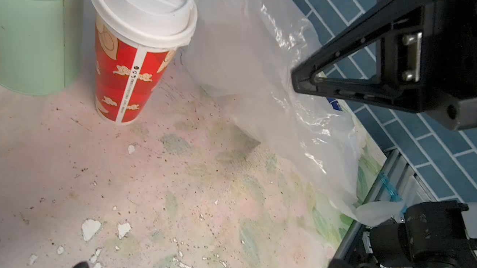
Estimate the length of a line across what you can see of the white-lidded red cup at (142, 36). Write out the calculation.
Actual span ≈ 8.9 cm
Edges: (95, 39), (193, 33)
Apparent span = √((193 - 95)² + (39 - 33)²) = 98 px
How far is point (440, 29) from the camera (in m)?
0.138
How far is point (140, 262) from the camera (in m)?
0.274
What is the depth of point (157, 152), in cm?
33.7
